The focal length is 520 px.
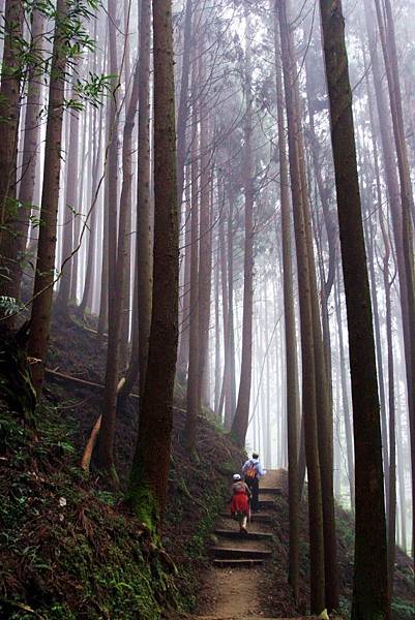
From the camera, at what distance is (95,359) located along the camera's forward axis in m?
12.6

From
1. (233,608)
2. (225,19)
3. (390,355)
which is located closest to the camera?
(233,608)

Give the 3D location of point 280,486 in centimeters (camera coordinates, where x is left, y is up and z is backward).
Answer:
(-209, -501, -1485)

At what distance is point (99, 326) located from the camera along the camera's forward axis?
13930 mm

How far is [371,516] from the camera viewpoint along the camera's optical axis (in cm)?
420

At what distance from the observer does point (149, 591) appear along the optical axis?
187 inches

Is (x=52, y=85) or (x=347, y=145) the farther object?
(x=52, y=85)

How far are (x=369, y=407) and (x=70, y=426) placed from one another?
227 inches

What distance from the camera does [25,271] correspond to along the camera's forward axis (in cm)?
1435

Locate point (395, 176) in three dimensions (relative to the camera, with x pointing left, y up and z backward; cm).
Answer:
(-524, 373, -1455)

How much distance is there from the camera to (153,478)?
5480 millimetres

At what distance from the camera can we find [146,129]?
9.23m

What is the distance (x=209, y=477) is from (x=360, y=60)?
681 inches

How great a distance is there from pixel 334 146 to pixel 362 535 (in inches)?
137

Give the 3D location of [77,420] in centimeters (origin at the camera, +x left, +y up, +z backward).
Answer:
(230, -195, -923)

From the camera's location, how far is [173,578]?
5883 mm

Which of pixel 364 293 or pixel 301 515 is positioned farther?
pixel 301 515

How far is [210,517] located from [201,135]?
37.4 ft

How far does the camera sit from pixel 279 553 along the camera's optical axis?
1090cm

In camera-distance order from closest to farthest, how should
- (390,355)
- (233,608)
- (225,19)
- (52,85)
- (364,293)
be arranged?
1. (364,293)
2. (52,85)
3. (233,608)
4. (390,355)
5. (225,19)

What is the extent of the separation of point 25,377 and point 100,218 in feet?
78.7

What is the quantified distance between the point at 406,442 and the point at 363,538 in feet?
179

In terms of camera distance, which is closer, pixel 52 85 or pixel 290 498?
pixel 52 85
